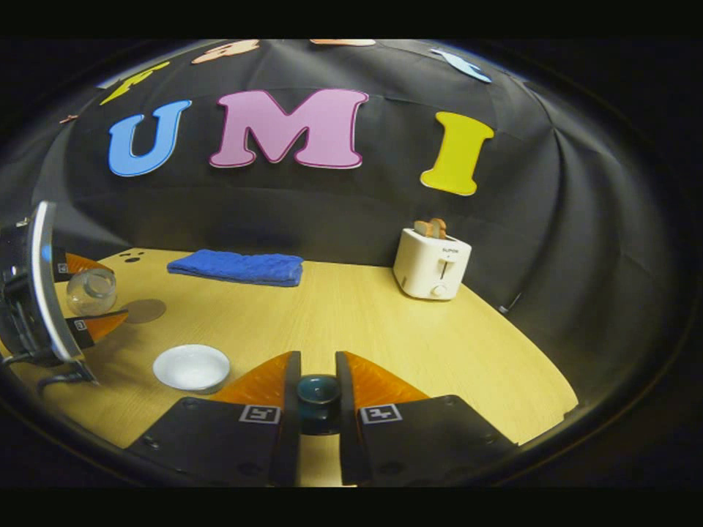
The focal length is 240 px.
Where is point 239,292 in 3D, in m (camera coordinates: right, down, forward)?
(-0.239, 0.070, 0.456)

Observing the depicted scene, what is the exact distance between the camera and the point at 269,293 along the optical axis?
47.7 cm

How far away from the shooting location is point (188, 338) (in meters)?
0.272

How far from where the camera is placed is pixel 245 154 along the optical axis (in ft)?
1.623

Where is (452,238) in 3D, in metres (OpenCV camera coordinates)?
(0.252, -0.069, 0.542)

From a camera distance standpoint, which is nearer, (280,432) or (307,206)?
(280,432)

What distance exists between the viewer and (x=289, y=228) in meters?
0.621

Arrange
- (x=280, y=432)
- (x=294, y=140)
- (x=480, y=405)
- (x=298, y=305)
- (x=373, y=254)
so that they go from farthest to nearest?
(x=373, y=254) → (x=294, y=140) → (x=298, y=305) → (x=480, y=405) → (x=280, y=432)

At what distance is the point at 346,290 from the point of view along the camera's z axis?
539 mm

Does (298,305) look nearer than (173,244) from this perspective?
Yes

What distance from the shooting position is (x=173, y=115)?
392 mm

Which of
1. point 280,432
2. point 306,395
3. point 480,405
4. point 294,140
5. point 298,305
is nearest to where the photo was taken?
point 280,432

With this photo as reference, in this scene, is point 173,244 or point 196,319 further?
point 173,244

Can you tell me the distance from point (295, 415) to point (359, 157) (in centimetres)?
58.7

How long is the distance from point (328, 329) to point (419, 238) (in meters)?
0.291

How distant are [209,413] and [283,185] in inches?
23.29

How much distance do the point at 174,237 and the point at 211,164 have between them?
11.97 inches

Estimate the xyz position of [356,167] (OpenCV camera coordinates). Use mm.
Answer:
(21, -273, 548)

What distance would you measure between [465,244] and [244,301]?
1.587 feet

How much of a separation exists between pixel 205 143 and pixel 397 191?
21.38 inches

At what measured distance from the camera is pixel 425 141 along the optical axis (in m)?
0.512

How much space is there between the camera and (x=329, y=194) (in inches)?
22.90

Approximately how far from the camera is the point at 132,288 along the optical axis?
0.355m
